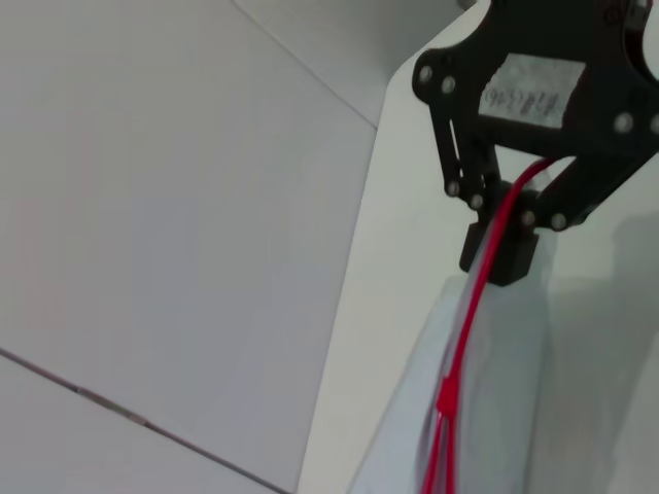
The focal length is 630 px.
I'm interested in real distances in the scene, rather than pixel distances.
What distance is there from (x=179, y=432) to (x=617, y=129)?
329 mm

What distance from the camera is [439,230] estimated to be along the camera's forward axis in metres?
0.373

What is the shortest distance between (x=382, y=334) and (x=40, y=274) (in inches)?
7.89

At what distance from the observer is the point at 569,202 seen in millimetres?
114

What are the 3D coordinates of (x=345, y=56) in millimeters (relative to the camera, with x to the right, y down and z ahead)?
(21, -175, 570)

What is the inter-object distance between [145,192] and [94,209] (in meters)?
0.036

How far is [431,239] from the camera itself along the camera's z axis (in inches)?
14.85

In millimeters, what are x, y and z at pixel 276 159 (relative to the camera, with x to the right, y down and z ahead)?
(-35, -70, 484)

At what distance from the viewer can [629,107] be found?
0.338 ft

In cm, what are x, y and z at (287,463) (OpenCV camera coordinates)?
(-2.3, 14.1, 41.5)

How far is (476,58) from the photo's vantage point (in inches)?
4.64

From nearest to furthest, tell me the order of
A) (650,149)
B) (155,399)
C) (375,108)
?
(650,149) < (155,399) < (375,108)

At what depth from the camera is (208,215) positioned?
0.431 meters

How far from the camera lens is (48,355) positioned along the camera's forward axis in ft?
1.127

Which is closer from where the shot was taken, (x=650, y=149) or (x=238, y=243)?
(x=650, y=149)

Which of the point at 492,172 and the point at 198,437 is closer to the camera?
the point at 492,172

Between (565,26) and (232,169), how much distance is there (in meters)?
0.363

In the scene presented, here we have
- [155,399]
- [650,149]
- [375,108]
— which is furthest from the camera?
[375,108]

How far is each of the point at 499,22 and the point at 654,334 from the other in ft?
0.322

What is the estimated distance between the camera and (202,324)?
0.405 m

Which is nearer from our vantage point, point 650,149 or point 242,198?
point 650,149

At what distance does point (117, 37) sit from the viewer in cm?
42.6

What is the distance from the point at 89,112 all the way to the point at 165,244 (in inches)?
3.74
